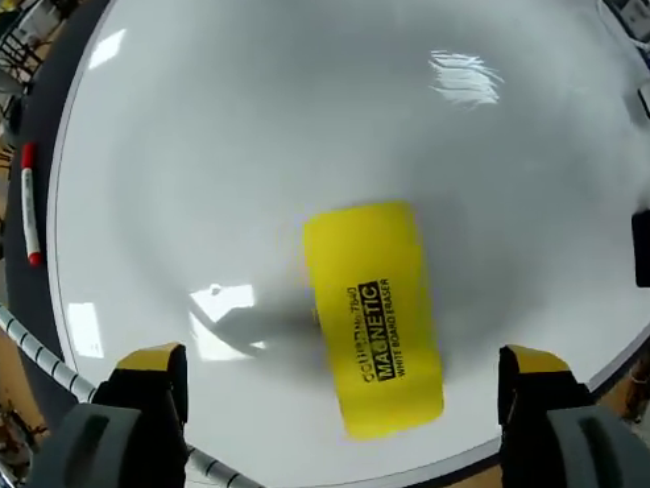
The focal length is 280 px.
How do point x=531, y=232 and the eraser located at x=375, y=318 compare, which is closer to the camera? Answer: eraser located at x=375, y=318
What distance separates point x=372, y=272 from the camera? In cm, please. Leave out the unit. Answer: 11.5
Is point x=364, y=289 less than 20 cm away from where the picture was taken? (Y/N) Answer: Y
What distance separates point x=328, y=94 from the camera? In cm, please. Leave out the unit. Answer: 14.8
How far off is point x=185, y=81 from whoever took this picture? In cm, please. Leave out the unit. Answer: 15.2
